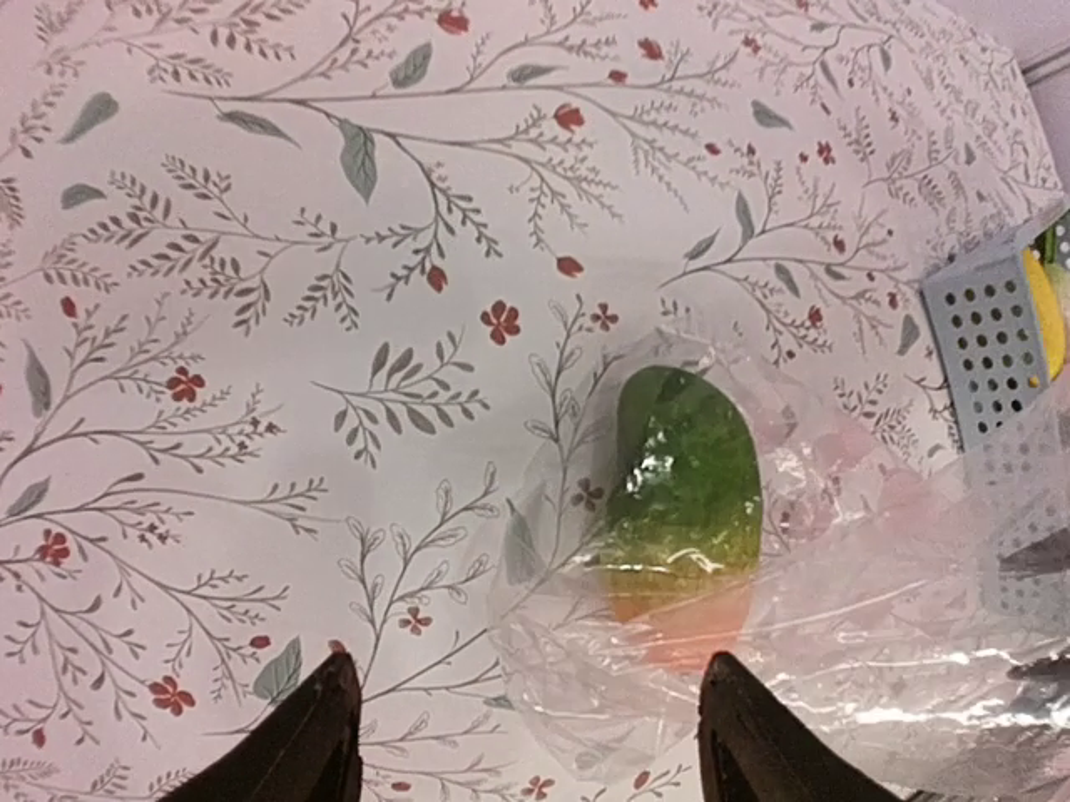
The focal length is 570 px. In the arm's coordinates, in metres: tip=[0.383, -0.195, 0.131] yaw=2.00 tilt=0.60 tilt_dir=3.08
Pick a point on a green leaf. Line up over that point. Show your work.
Green leaf: at (102, 107)
Going straight down, the gripper lands at: (431, 556)
Gap right in the picture ≈ -0.159 m
Gap up in the picture ≈ 0.185 m
Picture right, in the arm's axes = (cos(yaw), sin(yaw)) = (cos(2.00), sin(2.00)) = (-0.416, 0.909)
Picture up, in the arm's axes = (-sin(yaw), cos(yaw)) = (-0.909, -0.416)
Move = gap right * picture right + gap up * picture up = -0.159 * (-0.416, 0.909) + 0.185 * (-0.909, -0.416) = (-0.102, -0.221) m
Target = tip + move = (0.383, -0.195) + (-0.102, -0.221) = (0.281, -0.416) m
Distance to move = sqrt((-0.102)^2 + (-0.221)^2) = 0.243 m
Lined up already (within 0.02 m)? 0.243 >= 0.02, so no
